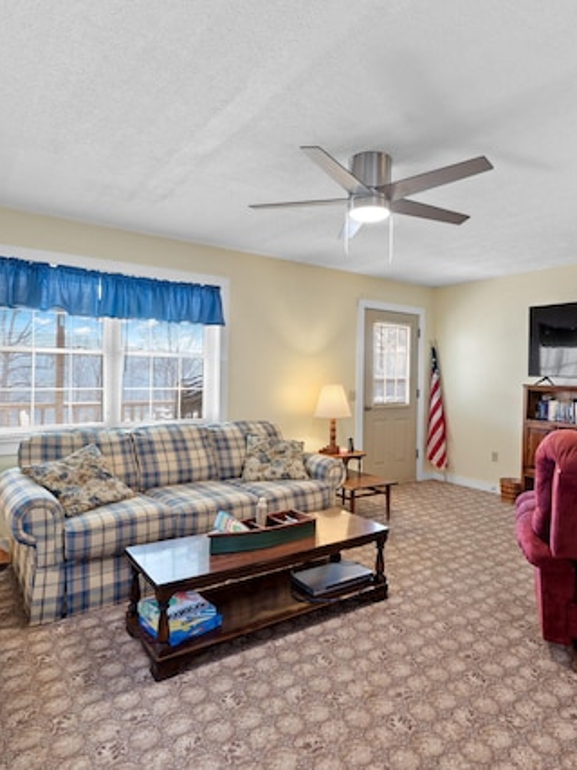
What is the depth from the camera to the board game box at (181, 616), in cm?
224.0
